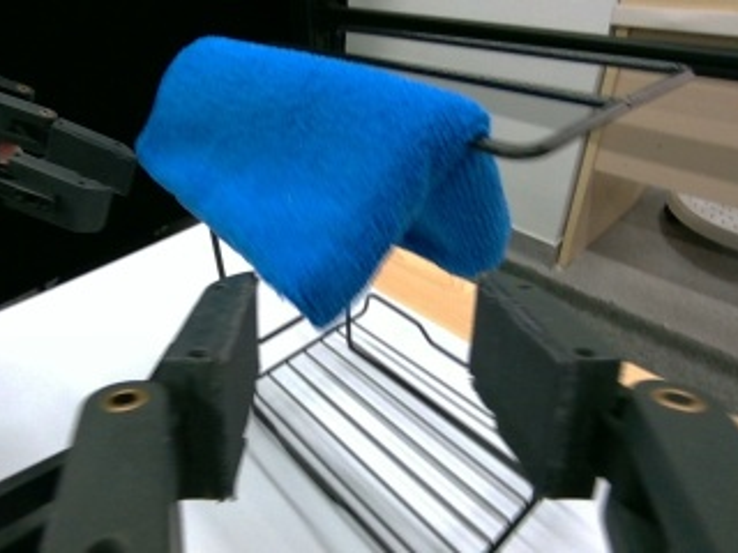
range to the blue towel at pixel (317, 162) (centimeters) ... 15
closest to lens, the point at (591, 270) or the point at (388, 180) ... point at (388, 180)
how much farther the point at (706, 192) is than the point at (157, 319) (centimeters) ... 76
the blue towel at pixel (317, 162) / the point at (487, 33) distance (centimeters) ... 106
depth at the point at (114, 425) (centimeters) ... 6
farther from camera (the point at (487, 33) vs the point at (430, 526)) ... point at (487, 33)
